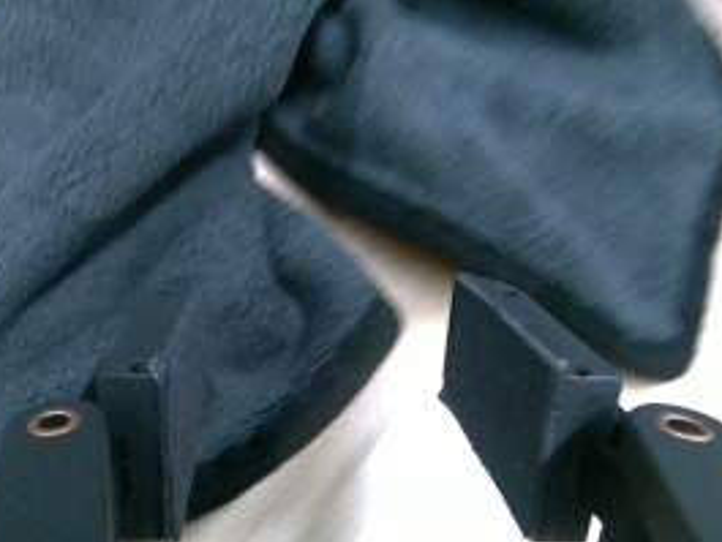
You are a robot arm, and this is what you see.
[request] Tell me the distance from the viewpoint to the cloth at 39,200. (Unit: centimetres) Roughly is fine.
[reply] about 13 cm
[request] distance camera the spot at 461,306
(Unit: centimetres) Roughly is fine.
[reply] about 10 cm
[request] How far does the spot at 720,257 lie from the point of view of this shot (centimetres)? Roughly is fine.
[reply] about 18 cm
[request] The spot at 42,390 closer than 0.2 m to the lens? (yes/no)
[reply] yes
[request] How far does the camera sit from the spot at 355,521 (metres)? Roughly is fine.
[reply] about 0.13 m
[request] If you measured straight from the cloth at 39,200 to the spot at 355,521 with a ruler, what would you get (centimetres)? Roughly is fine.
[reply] about 11 cm
